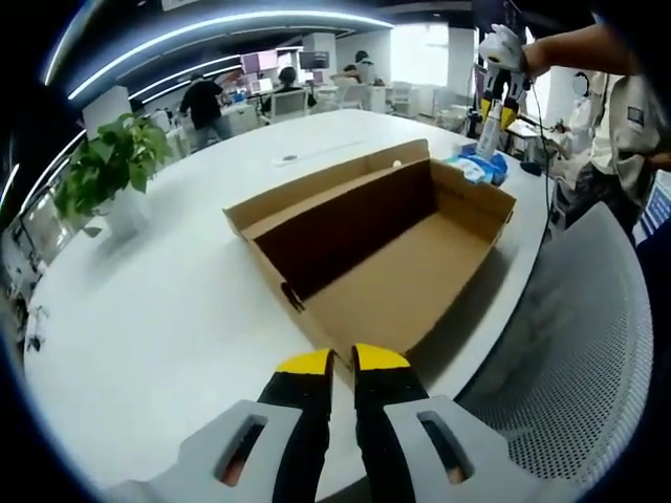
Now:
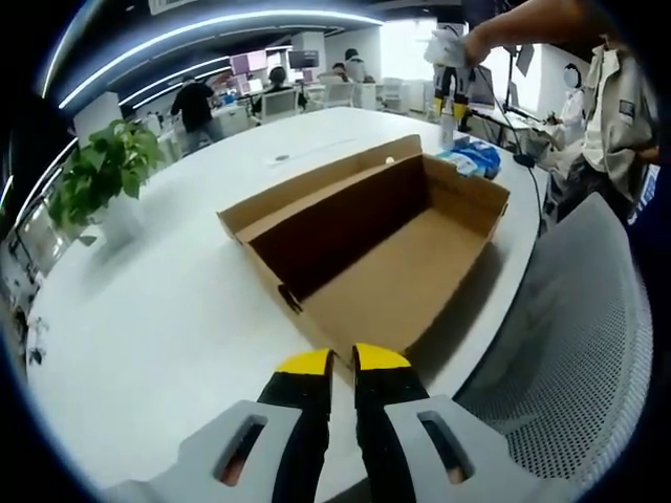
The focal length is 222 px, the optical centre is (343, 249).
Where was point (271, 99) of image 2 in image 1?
[280, 98]
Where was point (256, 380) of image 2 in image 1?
[259, 380]
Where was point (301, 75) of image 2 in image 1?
[311, 76]
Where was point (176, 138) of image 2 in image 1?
[185, 135]
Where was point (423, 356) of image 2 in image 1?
[423, 358]
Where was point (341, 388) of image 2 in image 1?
[341, 388]
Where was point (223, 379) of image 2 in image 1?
[223, 375]
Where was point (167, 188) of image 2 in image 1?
[173, 183]
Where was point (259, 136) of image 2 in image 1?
[267, 135]
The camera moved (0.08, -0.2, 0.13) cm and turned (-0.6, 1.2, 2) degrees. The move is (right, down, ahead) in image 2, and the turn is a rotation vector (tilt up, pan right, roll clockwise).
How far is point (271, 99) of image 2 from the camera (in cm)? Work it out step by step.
Same point in image 1: (280, 98)
Lens distortion: too large to triangulate
Depth by eye ≈ 188.0 cm
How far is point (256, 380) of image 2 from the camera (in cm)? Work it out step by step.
Same point in image 1: (259, 380)
Lens distortion: too large to triangulate
Depth by eye ≈ 17.9 cm
